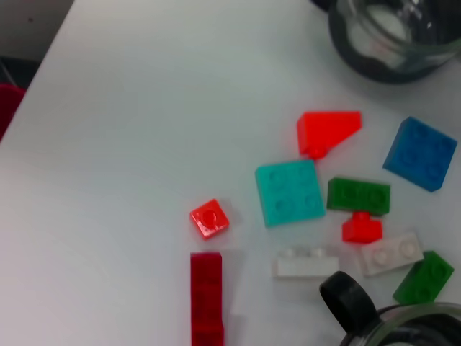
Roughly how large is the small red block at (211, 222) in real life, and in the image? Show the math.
Actual size ≈ 1.6 cm
Opposite edges: (201, 205), (218, 233)
Size in the image = √((218 − 201)² + (233 − 205)²) = 33 px
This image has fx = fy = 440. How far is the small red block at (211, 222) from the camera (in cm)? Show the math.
Distance from the camera = focal length × actual size / size in the image = 440 × 1.6 / 33 = 21.3 cm
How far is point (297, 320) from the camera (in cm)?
22.1
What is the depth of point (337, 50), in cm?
25.0
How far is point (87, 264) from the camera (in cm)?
21.5
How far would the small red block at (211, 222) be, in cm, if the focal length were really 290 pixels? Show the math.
Distance from the camera = focal length × actual size / size in the image = 290 × 1.6 / 33 = 14.1 cm
